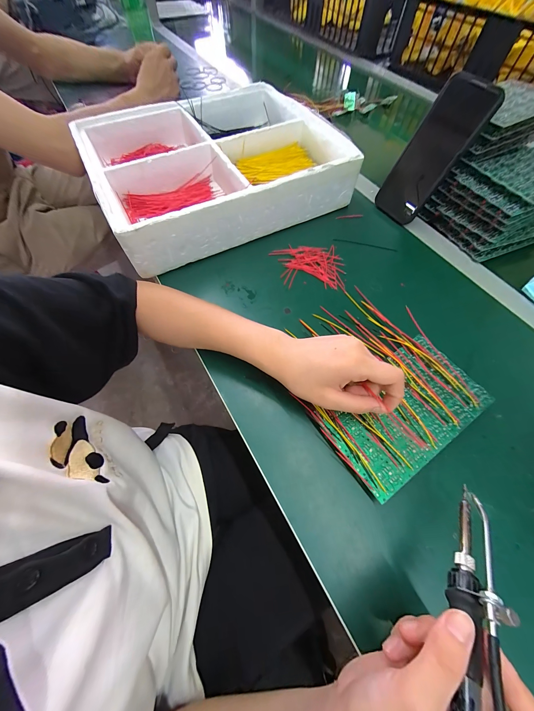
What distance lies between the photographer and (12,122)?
431 mm

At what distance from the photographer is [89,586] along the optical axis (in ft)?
0.601

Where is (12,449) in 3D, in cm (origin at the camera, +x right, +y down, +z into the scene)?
(-17.8, 6.6, 17.9)

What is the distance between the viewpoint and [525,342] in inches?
12.97

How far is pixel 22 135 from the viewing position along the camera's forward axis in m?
0.445

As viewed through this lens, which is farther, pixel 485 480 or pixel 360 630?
pixel 485 480

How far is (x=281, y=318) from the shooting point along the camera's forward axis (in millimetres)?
351

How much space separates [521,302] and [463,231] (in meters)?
0.135

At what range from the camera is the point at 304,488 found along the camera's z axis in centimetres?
25.6

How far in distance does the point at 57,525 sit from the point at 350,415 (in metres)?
0.258

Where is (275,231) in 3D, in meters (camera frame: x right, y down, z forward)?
(0.014, -0.203, 0.420)

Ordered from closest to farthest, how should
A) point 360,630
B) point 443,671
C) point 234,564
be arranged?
point 443,671 < point 360,630 < point 234,564

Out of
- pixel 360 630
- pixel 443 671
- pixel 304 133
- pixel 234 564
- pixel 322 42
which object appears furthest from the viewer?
pixel 322 42

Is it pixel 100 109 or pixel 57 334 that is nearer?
pixel 57 334

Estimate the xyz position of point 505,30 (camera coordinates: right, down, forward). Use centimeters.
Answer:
(55.1, -75.2, 59.1)

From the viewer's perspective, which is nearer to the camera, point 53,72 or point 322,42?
point 53,72

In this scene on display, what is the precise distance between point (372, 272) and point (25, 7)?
5.922 feet

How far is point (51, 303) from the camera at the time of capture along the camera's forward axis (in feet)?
0.734

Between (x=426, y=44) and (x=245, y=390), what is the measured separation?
1081mm

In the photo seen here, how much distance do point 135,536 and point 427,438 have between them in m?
0.290

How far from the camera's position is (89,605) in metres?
0.177

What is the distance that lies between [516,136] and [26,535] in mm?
704

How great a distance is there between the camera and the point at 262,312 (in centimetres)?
35.1
